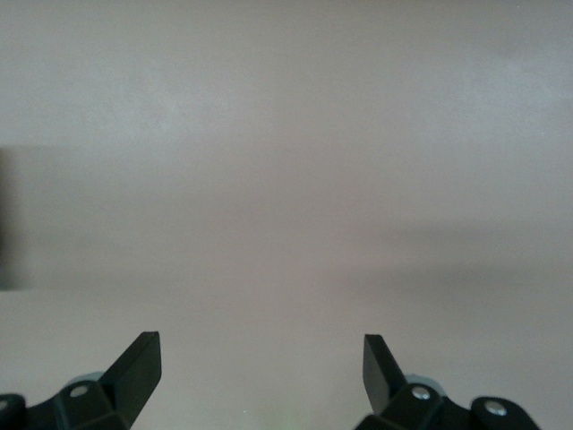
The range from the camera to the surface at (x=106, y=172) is 57.5 cm.
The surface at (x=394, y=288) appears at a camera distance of 59.8 cm.
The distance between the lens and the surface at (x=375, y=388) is 12.9 cm.
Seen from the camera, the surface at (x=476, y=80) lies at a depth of 53.3 cm.
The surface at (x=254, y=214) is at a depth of 58.1 cm.
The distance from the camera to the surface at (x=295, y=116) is 55.1 cm.
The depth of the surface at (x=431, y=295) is 59.8 cm.
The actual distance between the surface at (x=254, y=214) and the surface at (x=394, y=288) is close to 27.1 cm.
